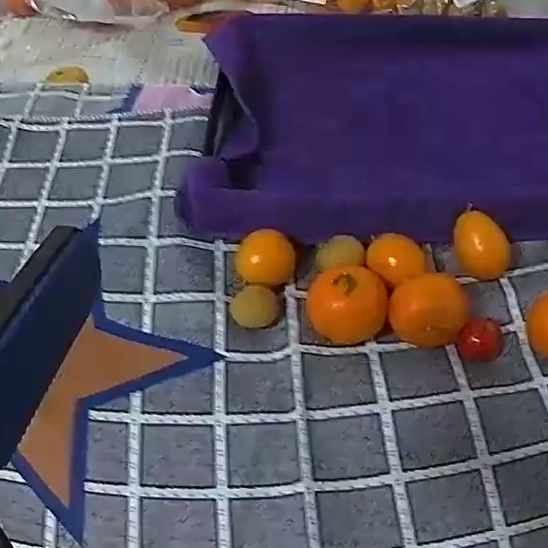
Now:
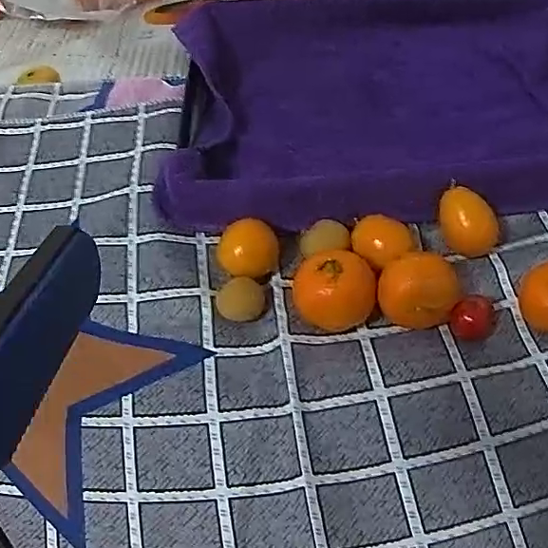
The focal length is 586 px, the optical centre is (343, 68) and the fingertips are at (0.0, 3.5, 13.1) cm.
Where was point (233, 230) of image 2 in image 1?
[251, 239]
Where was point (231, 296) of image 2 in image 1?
[245, 302]
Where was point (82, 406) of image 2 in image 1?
[91, 399]
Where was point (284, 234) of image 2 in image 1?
[301, 246]
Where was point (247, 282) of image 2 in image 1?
[262, 290]
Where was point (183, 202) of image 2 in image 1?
[205, 209]
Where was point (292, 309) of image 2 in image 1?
[304, 319]
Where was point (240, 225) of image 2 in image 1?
[259, 235]
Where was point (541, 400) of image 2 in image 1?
[541, 423]
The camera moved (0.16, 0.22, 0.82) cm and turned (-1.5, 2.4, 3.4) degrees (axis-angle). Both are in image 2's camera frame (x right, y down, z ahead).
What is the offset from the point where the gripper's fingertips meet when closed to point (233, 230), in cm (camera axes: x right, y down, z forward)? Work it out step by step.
In image 1: (251, 239)
Lens distortion: small
Corrected for the turn = (251, 239) rotated by (1.5, -2.4, -3.4) degrees = (236, 229)
Disparity in x = 236 - 233 = 3 px, too small to triangulate
Depth ≈ 30.6 cm
Right of the camera ≈ -6.0 cm
Down from the camera ≈ 8.8 cm
Offset = (right, down, depth) - fingertips = (-6.0, 8.8, 30.6) - (0.0, 3.5, 13.1) = (-6.0, 5.3, 17.5) cm
Between the fingers? no
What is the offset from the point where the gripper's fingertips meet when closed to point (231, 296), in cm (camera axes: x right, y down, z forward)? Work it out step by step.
In image 1: (245, 302)
Lens distortion: too large to triangulate
Depth ≈ 28.4 cm
Right of the camera ≈ -5.8 cm
Down from the camera ≈ 11.8 cm
Offset = (right, down, depth) - fingertips = (-5.8, 11.8, 28.4) - (0.0, 3.5, 13.1) = (-5.8, 8.3, 15.3) cm
Between the fingers? no
